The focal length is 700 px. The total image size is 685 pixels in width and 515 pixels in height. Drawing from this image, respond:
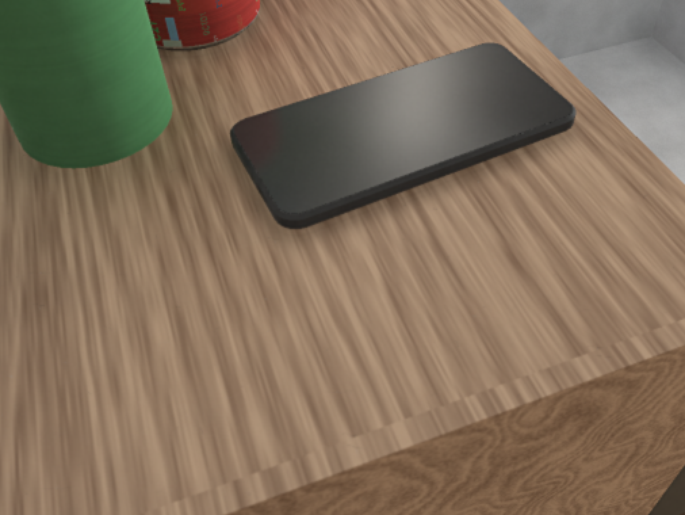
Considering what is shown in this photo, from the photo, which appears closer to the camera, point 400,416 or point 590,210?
point 400,416

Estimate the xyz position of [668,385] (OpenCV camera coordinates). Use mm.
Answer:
(119, 47, 252)

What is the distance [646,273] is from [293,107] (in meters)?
0.163

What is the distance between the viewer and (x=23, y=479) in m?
0.212

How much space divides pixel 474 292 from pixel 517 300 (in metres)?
0.015

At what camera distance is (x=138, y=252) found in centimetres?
26.9

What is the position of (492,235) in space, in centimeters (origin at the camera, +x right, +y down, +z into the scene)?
(5.8, -0.9, 26.6)

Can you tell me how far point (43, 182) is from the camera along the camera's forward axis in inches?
11.71

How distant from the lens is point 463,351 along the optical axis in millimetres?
233

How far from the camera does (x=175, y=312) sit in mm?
249

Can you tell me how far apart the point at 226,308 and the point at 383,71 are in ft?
0.509

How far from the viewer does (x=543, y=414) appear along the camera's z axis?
0.755 feet

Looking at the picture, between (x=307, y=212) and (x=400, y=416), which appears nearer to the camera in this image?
(x=400, y=416)

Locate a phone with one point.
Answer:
[395,133]

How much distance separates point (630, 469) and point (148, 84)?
0.891 ft

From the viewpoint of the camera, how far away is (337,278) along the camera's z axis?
0.256 metres

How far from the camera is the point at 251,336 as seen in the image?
0.241 metres

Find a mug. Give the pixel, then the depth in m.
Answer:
(54, 31), 0.255 m
